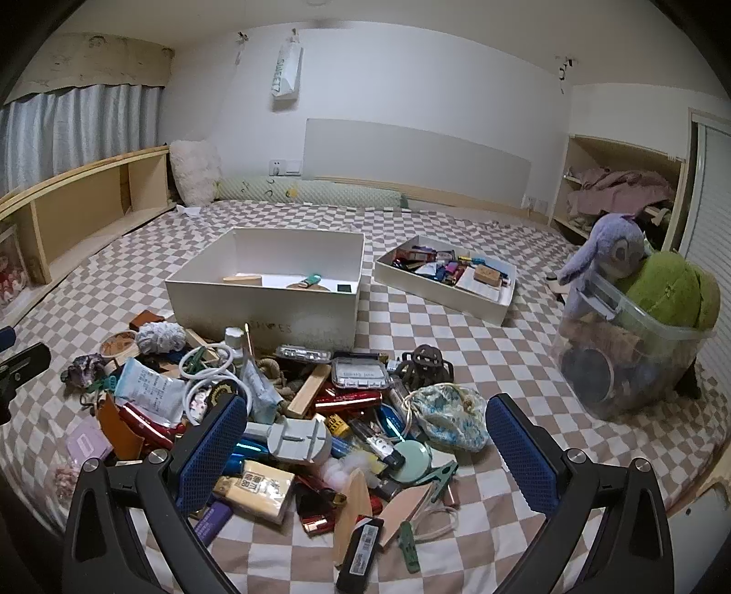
From where the camera is, is pixel [246, 126] the more distant one compared to pixel [594, 198]? Reply YES or NO. -> YES
Compute the depth of pixel [451, 537] in camera coordinates. I need it in mm. Leave out the unit. -> 212
What's the camera depth reading for pixel [515, 204] (mm)? Leave out the unit. -> 1091
From where this photo was taken, how far away is pixel [162, 356] (mm)? Leave out the unit. -> 335
Depth to pixel [523, 287], please. I need it in mm. Leave out the unit. -> 694
